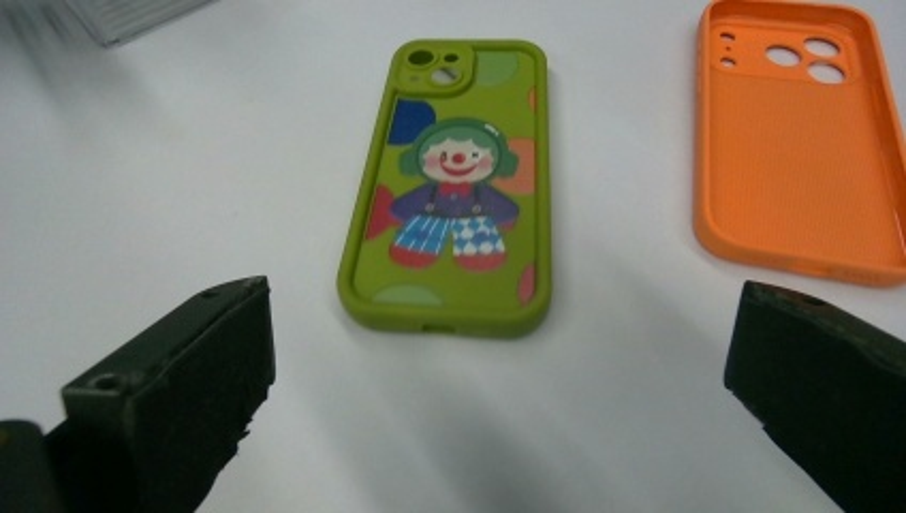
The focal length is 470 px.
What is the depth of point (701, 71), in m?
0.212
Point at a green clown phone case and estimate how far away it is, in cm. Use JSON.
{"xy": [445, 266], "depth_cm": 16.7}
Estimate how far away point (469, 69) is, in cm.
22.0
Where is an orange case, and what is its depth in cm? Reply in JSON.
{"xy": [800, 178], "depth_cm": 18.6}
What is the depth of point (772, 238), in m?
0.173
